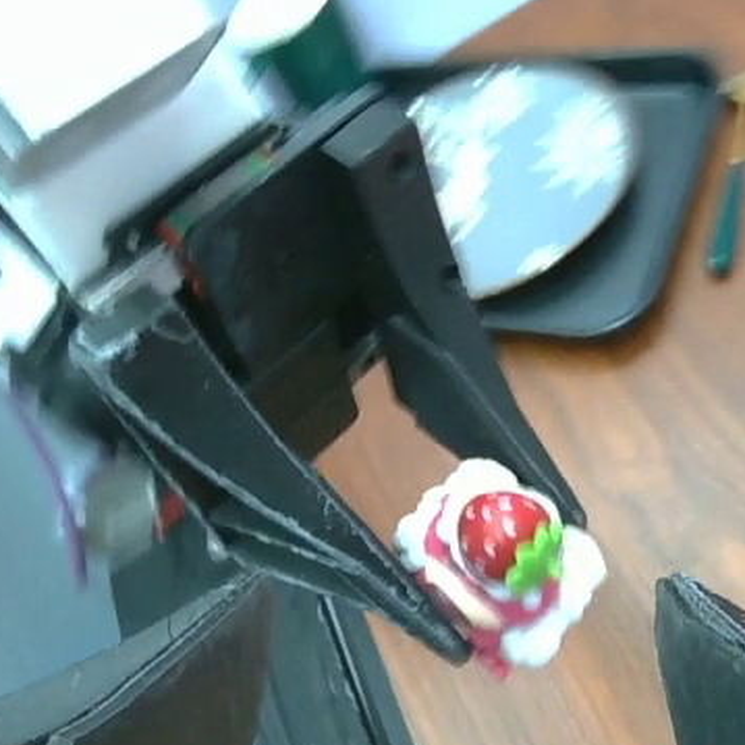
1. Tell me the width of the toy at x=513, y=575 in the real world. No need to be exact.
5 cm
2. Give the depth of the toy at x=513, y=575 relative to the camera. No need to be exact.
17 cm
